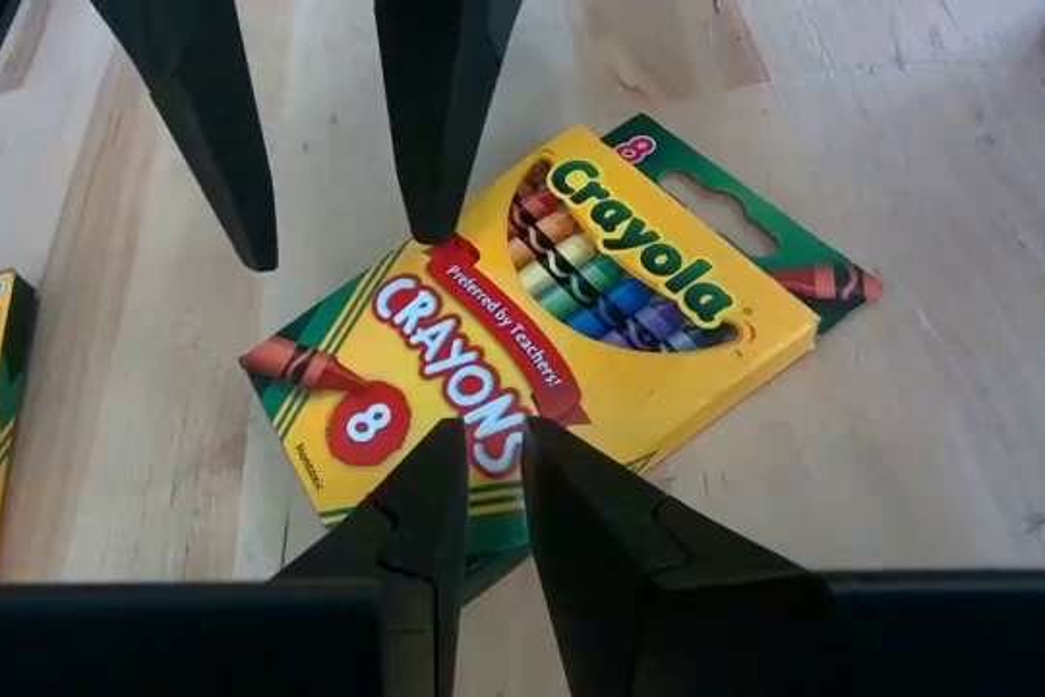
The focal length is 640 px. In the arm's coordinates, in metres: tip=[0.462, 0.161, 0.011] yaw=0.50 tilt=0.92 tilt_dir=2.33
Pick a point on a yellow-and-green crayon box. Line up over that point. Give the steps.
Yellow-and-green crayon box: at (589, 316)
Spot straight below the gripper: (512, 462)
Error right in the picture ≈ 0.017 m
Error up in the picture ≈ 0.027 m
Picture right, in the arm's axes = (cos(yaw), sin(yaw)) = (cos(0.50), sin(0.50)) = (0.878, 0.479)
Picture up, in the arm's axes = (-sin(yaw), cos(yaw)) = (-0.479, 0.878)
Move = error right × picture right + error up × picture up = 0.017 × (0.878, 0.479) + 0.027 × (-0.479, 0.878) = (0.002, 0.032) m
New position = tip + move = (0.462, 0.161) + (0.002, 0.032) = (0.464, 0.193) m
Distance to move = √(0.002² + 0.032²) = 0.032 m
Lined up before moving (within 0.02 m)? 0.032 ≥ 0.02, so no
